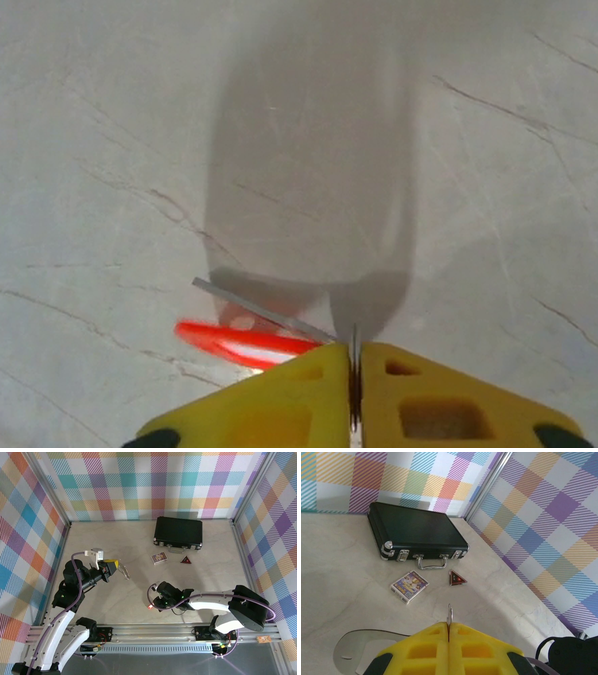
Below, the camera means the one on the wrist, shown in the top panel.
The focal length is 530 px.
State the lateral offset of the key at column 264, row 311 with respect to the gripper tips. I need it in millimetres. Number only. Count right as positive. -21
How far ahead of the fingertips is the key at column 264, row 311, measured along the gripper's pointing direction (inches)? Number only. 1.2
